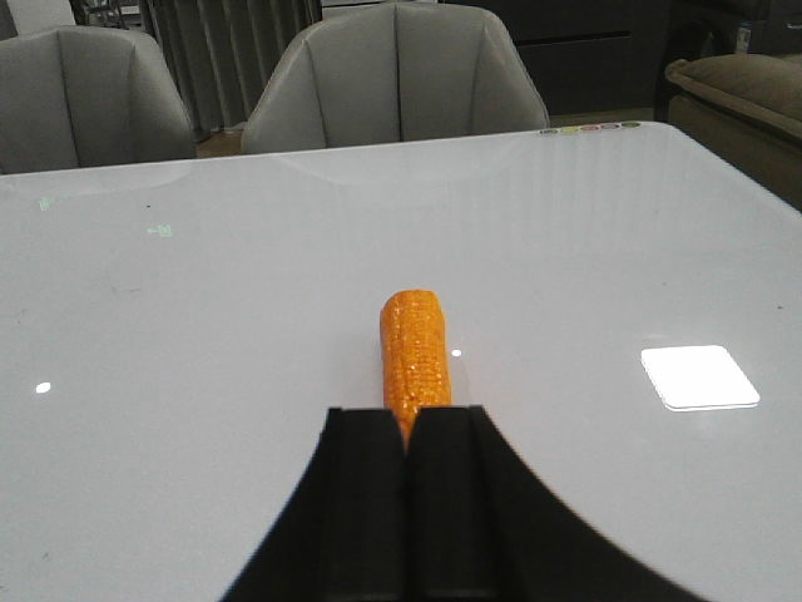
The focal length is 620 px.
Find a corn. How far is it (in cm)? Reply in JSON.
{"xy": [414, 322], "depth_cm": 38.9}
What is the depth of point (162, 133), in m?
1.059
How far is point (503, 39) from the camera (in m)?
0.962
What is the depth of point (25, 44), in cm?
110.0
